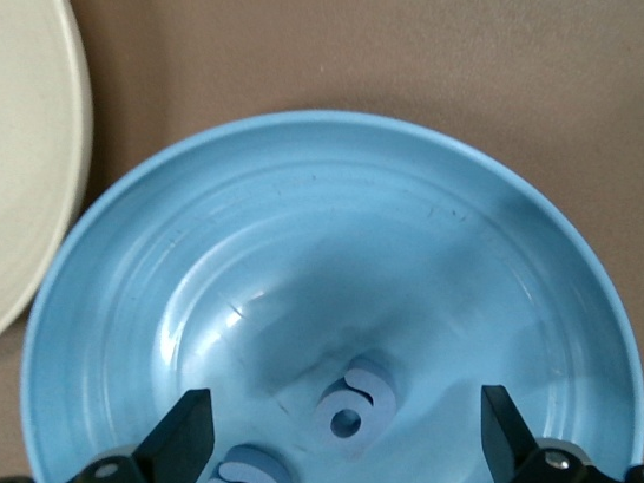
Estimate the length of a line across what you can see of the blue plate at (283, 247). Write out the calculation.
Physical size: about 17.8 cm
Opposite edges: (33, 310), (623, 310)
Apparent size = 623 - 33 = 590 px
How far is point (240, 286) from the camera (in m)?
0.16
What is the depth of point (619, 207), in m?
0.15
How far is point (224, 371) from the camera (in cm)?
16.7
